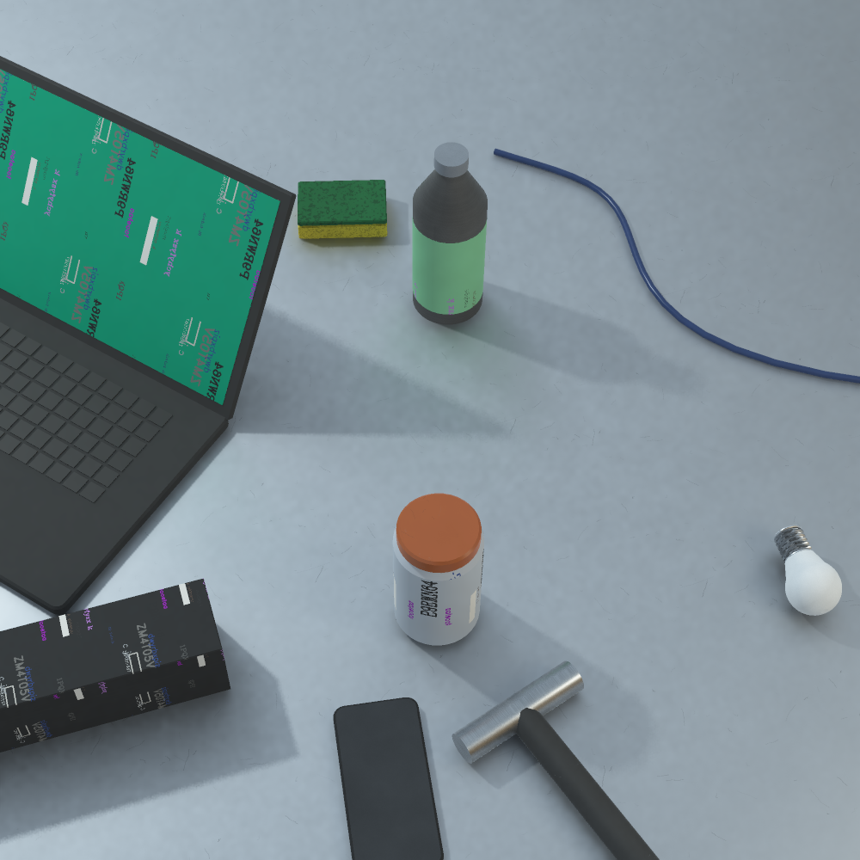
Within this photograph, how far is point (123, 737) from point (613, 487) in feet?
1.534

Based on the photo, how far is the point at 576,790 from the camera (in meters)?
1.172

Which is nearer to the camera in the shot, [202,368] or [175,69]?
[202,368]

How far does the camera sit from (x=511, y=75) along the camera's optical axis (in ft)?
5.505

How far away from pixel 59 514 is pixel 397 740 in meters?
0.356

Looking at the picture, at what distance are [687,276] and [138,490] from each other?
567 millimetres

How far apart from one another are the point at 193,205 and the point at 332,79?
1.261 ft

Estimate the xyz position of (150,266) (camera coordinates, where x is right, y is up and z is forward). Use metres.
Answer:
(-0.249, 0.146, 1.384)

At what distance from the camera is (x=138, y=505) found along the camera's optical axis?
1.333 metres

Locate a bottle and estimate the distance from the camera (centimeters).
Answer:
(449, 239), 137.6 centimeters

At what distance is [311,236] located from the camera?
152.9cm

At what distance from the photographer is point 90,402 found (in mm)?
1396

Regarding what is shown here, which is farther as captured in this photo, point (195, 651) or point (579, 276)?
point (579, 276)

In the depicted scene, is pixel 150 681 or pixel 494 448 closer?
pixel 150 681

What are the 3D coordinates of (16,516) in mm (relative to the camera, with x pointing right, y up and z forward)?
(-353, -74, 1325)

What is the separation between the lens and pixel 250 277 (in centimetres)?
134.0

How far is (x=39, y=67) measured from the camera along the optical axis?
5.507 feet

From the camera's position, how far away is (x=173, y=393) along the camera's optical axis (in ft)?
4.608

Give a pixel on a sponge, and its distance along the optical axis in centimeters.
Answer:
(341, 209), 152.3 centimeters
